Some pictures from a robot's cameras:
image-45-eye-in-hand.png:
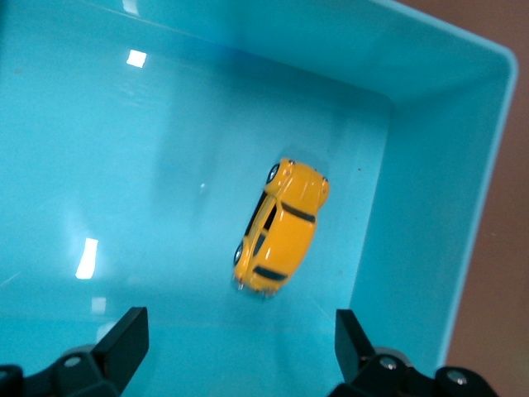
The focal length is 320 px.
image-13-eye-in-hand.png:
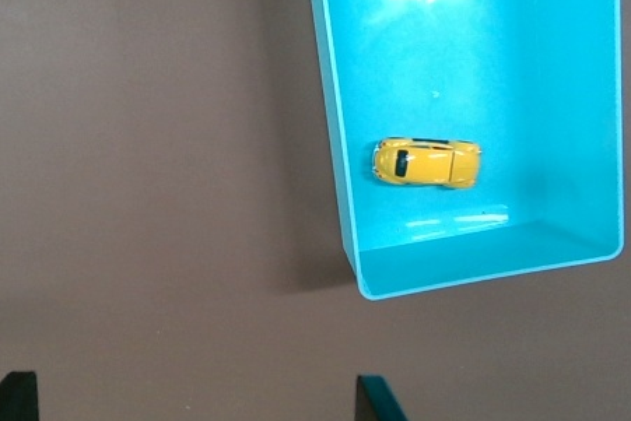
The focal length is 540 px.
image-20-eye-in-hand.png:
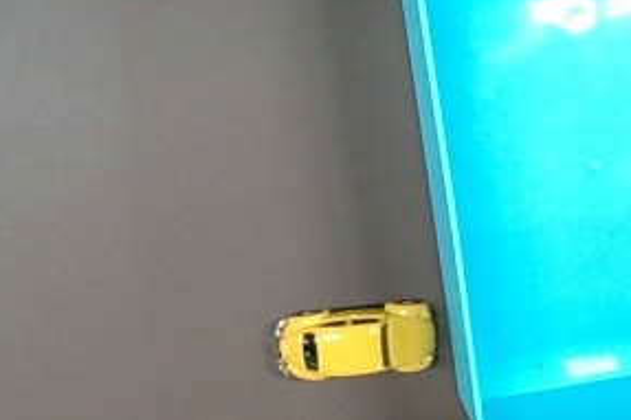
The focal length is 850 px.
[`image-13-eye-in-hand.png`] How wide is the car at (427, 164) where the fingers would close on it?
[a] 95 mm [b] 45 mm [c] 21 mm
[b] 45 mm
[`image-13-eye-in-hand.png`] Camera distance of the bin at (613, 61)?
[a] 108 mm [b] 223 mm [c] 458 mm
[c] 458 mm
